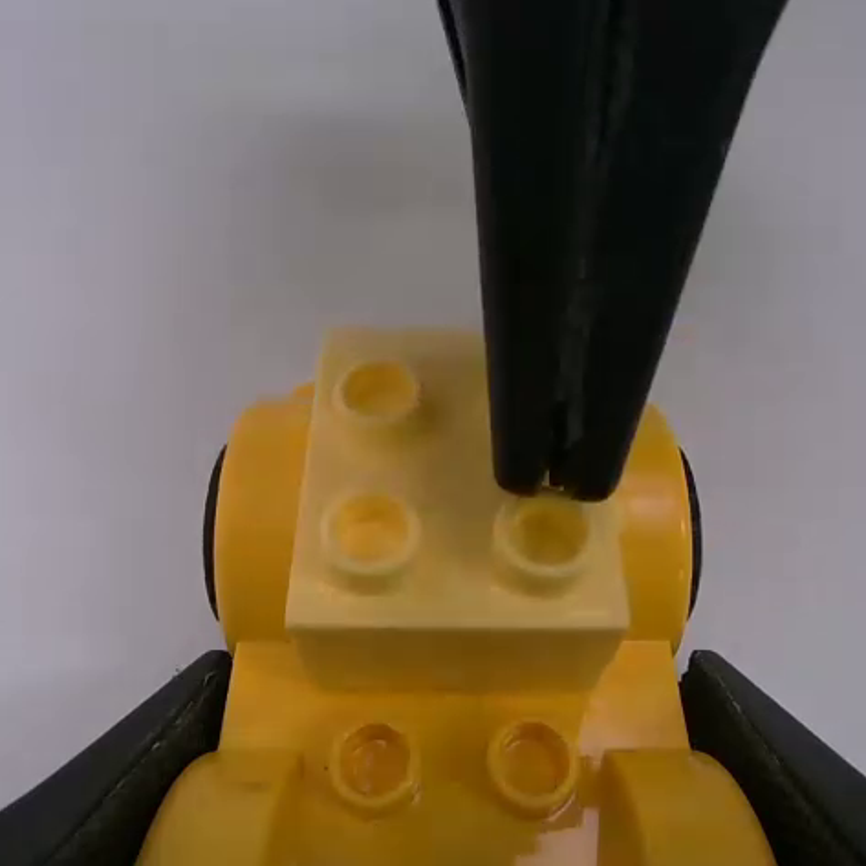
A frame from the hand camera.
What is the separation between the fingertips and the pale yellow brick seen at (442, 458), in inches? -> 1.6 inches away.
